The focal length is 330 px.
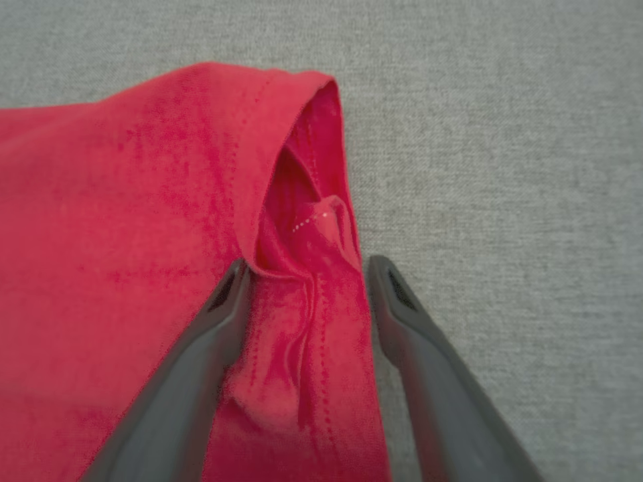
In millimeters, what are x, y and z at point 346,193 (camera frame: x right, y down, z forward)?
(8, -14, 101)

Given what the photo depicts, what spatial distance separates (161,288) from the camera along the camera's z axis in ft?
0.32

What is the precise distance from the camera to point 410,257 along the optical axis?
0.10 m

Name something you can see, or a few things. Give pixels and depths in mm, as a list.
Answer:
- bunched hem (305, 221): 97 mm

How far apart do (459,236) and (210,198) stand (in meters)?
0.08

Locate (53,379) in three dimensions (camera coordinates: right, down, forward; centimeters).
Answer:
(-7.8, 4.1, 8.9)

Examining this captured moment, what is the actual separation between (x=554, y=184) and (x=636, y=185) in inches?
1.05

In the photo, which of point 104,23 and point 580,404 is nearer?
point 580,404

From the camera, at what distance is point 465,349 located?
0.09 meters

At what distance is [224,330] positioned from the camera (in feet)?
0.25

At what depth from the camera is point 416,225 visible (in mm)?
104

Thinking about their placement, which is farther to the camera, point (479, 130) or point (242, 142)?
point (479, 130)

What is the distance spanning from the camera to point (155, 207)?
10.1 cm

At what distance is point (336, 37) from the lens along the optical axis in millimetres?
127

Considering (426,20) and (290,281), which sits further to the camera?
(426,20)

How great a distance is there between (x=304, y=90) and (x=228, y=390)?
83mm

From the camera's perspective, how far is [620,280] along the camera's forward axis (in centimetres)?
9.9

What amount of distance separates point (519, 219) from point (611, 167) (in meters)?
0.04
